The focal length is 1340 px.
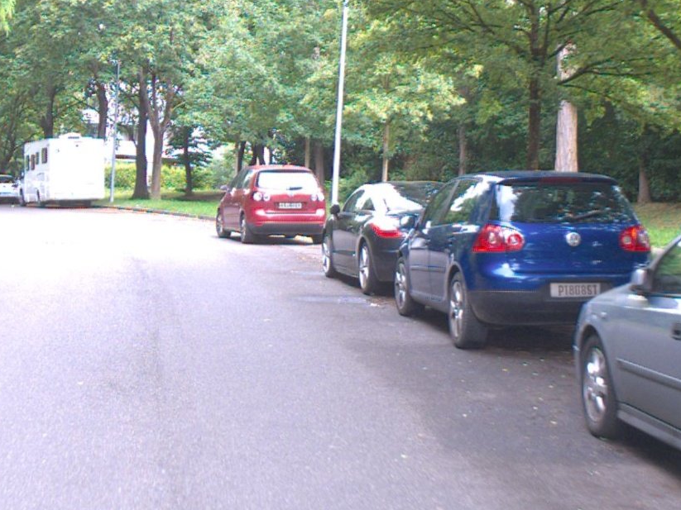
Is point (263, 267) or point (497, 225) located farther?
point (263, 267)

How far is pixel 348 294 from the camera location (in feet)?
54.5

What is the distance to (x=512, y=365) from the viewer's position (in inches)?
422

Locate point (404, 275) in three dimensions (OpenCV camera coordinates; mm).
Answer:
(685, 212, 14530)

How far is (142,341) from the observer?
11.9 metres

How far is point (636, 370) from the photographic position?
24.4 ft

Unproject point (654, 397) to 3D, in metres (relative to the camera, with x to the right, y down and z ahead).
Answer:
(1.68, 0.72, 7.29)

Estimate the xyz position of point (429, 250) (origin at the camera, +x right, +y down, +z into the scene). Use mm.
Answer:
(866, -38, 13047)

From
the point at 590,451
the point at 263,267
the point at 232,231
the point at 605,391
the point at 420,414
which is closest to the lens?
the point at 590,451

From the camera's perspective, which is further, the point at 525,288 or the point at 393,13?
the point at 393,13

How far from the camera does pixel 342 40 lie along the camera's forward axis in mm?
32532

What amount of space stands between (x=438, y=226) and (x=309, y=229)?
14.1 m

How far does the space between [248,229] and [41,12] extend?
27409 mm

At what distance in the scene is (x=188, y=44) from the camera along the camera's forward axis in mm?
56084

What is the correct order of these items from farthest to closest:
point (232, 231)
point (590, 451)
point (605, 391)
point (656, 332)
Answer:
point (232, 231), point (605, 391), point (590, 451), point (656, 332)

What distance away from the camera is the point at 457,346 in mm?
11924

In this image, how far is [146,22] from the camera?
49.5 m

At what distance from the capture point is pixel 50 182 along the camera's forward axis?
54.9m

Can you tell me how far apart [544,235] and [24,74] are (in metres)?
44.2

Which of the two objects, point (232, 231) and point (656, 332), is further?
point (232, 231)

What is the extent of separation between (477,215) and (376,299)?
14.6 feet

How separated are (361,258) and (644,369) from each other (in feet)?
30.4

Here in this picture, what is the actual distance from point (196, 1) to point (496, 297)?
48903mm
